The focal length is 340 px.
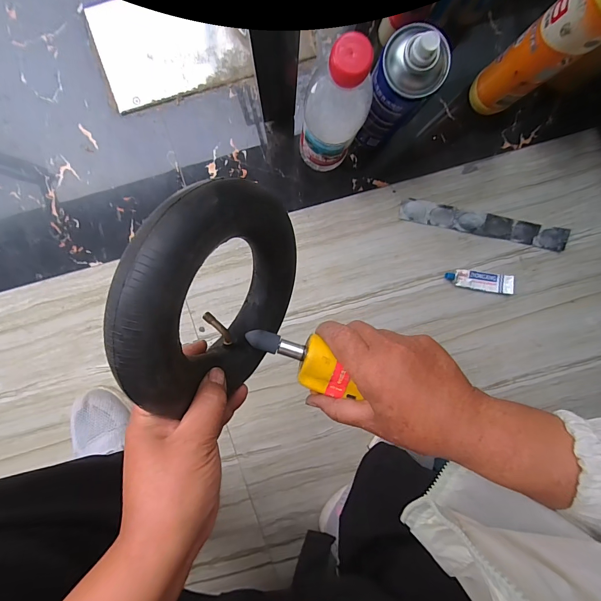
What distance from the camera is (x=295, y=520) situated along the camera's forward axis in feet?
1.825

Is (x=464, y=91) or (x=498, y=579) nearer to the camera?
(x=498, y=579)

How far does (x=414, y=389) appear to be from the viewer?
9.61 inches

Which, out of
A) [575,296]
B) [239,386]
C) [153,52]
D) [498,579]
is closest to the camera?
[498,579]

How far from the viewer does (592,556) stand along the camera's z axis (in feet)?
0.593

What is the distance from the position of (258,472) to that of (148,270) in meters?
0.466

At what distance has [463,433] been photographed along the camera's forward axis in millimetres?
239

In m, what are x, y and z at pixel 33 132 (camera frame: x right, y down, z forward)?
(-0.364, -0.229, 0.464)

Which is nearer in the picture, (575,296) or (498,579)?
(498,579)

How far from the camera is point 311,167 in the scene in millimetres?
480

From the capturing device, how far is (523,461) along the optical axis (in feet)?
0.747

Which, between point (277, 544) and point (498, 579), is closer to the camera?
point (498, 579)

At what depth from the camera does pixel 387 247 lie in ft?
1.642

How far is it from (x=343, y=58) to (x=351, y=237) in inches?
10.26

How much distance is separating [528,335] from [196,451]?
518 mm

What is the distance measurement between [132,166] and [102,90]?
103mm

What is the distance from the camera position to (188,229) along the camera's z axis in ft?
0.611

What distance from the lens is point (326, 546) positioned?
355 millimetres

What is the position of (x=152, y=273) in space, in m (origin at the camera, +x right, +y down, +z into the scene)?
(-0.078, -0.014, 0.178)

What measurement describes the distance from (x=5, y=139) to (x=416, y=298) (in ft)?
2.033

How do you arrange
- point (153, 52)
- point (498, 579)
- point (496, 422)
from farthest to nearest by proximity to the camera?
point (153, 52)
point (496, 422)
point (498, 579)

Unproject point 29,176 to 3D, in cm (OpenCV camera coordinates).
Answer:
(-37.7, -17.2, 47.2)

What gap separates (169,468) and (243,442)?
35.0 centimetres
